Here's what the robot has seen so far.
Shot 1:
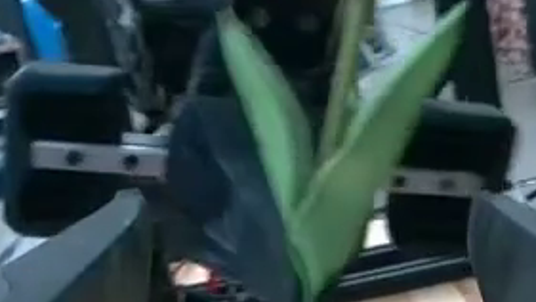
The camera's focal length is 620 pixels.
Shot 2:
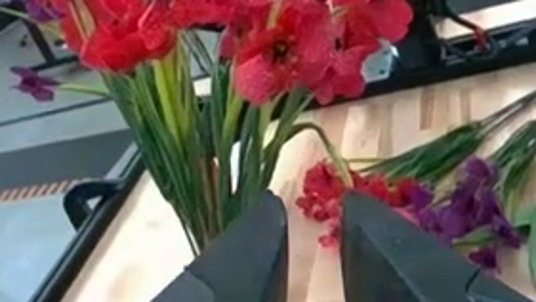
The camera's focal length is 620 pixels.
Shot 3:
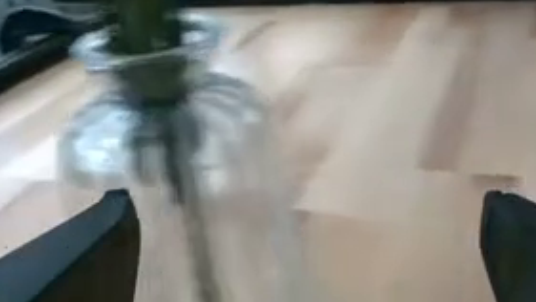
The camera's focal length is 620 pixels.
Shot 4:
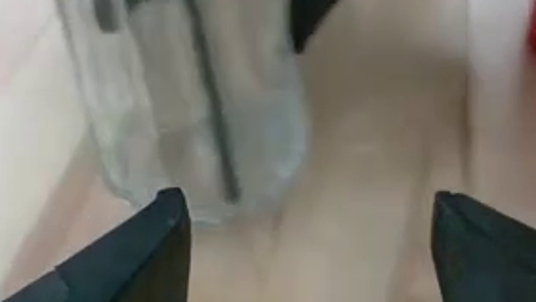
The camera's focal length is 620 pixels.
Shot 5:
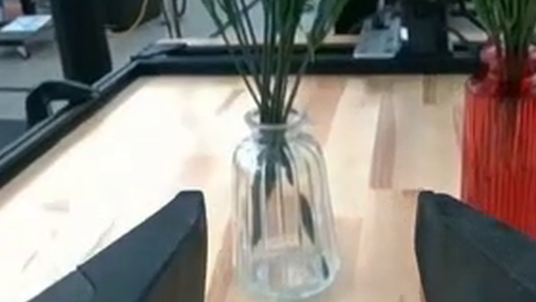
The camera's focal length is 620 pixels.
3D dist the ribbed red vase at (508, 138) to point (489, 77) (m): 0.04
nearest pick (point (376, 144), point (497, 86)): point (497, 86)
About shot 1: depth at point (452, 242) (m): 0.26
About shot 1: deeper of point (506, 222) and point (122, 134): point (122, 134)
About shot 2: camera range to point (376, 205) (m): 0.10
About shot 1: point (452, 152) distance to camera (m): 0.24
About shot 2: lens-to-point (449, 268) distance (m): 0.08
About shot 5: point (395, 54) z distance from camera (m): 0.72
